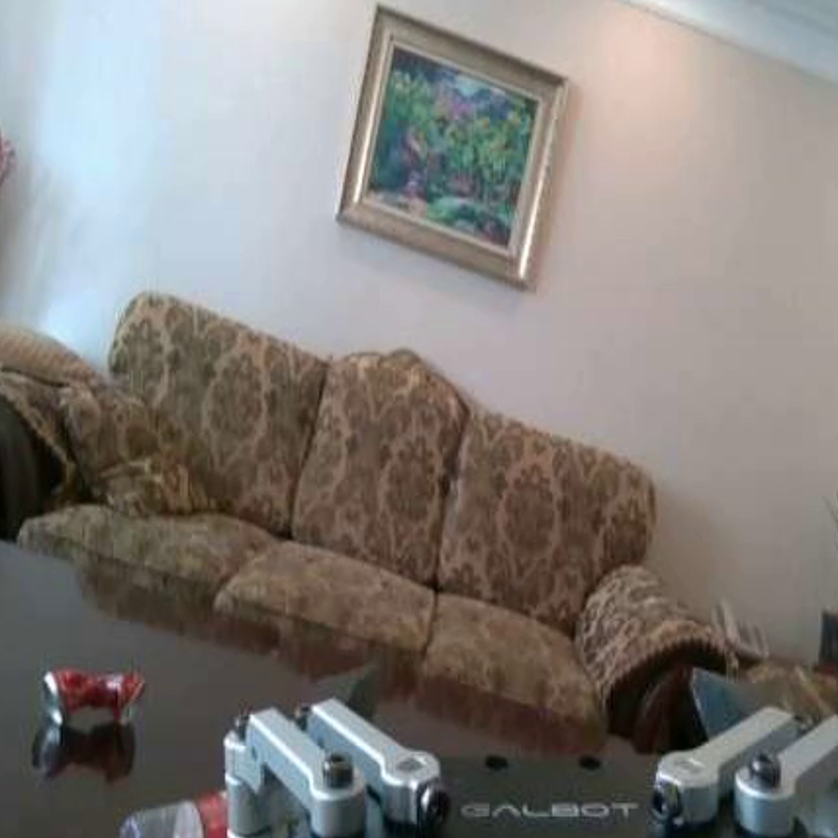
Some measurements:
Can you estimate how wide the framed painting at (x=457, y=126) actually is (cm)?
I'd put it at 78.7 centimeters.
